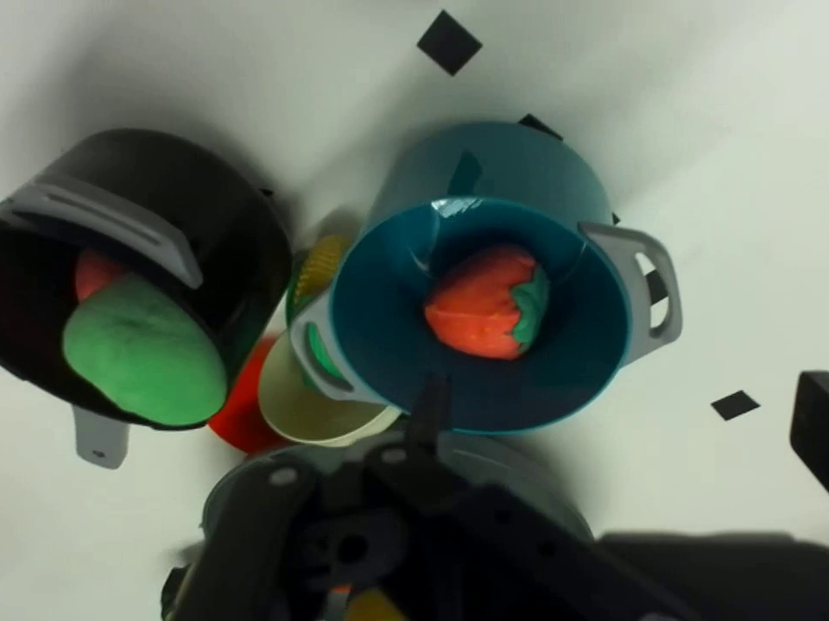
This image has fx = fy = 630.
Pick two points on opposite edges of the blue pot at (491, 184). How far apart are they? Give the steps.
Actual size: about 13.0 cm
Opposite edges: (373, 401), (602, 189)
Size in pixels = sqrt((602 - 373)^2 + (401 - 189)^2) = 312 px
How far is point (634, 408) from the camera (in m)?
0.382
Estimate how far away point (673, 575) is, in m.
0.087
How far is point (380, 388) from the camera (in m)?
0.270
